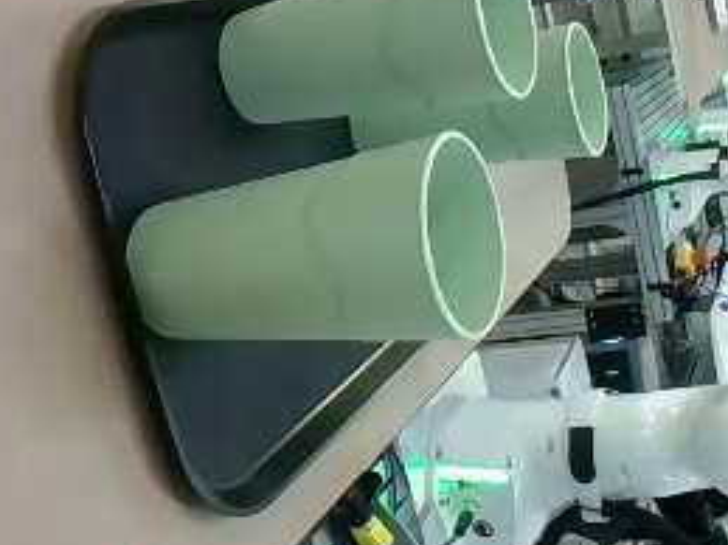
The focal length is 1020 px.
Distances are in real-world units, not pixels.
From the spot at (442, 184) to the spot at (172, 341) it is fifteen centimetres.
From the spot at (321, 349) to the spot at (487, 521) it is forty-nine centimetres.
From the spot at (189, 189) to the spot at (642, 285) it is one hundred seventy-five centimetres.
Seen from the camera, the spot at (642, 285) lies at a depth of two hundred thirteen centimetres.
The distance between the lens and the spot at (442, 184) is forty-five centimetres.
